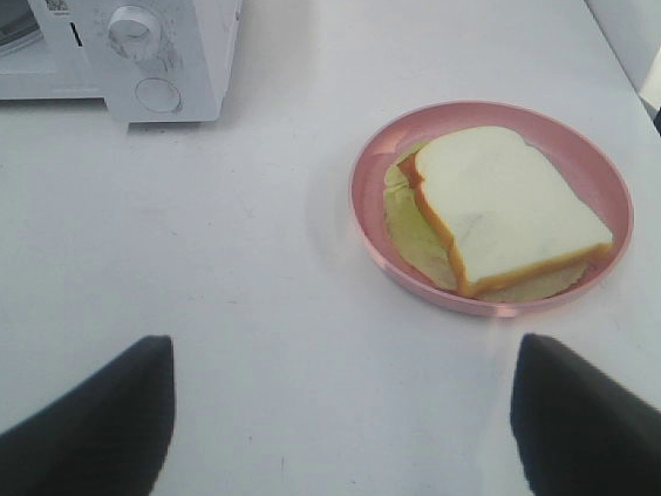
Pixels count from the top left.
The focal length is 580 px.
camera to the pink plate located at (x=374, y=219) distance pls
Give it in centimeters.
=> 44.7
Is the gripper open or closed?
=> It looks open.
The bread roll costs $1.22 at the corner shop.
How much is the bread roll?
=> The bread roll costs $1.22.
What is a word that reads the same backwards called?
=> A word that reads the same backwards is called a palindrome.
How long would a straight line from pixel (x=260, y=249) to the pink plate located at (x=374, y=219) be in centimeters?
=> 9.0
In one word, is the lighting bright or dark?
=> Bright
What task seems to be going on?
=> The gripper seems to be picking up or placing a sandwich on a pink plate.
